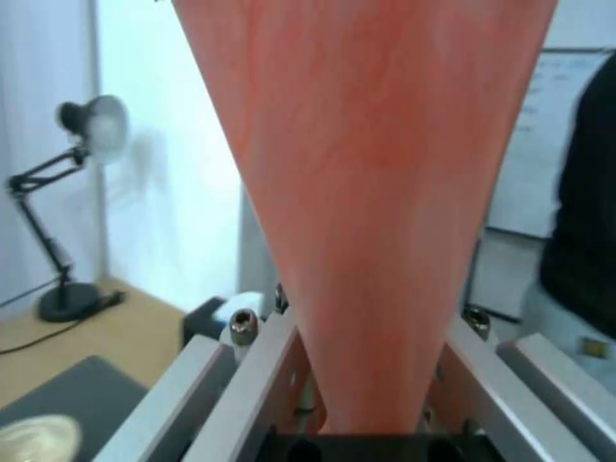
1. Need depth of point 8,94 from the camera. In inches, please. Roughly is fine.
42
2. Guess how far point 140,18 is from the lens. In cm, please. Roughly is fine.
82
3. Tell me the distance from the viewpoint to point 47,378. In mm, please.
662
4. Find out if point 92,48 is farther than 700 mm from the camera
yes
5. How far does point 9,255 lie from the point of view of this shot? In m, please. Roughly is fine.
1.13
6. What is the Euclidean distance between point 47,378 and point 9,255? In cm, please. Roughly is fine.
73
